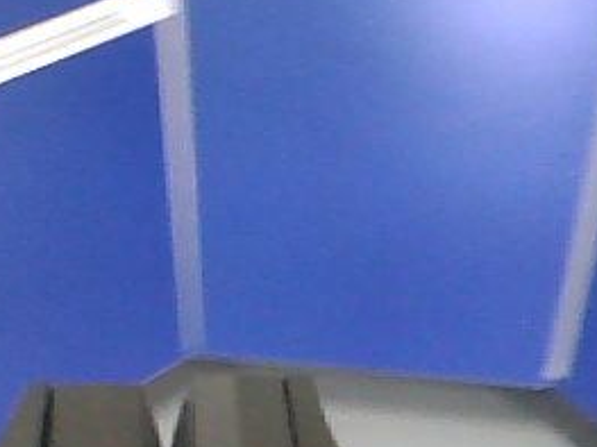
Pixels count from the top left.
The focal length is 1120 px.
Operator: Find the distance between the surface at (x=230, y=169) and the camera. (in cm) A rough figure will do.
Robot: 107 cm.
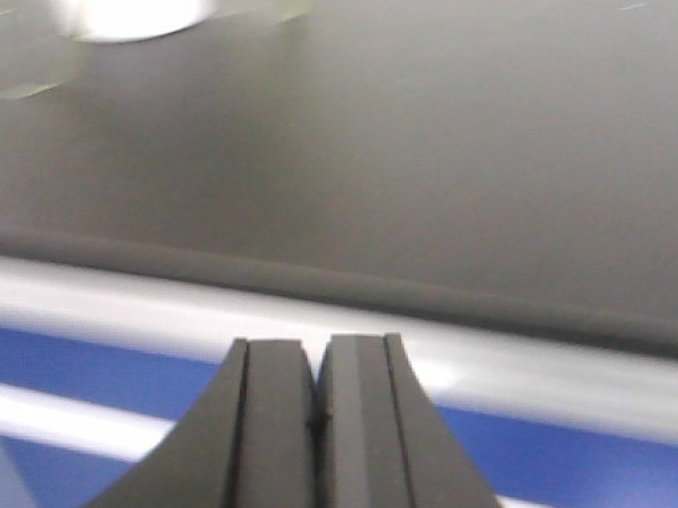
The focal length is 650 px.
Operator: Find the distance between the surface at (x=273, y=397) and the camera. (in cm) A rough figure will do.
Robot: 10 cm.
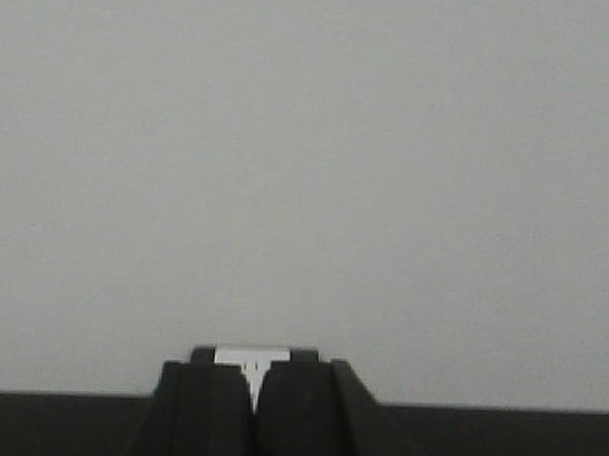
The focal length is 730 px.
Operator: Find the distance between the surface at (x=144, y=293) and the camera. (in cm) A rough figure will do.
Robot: 86 cm.
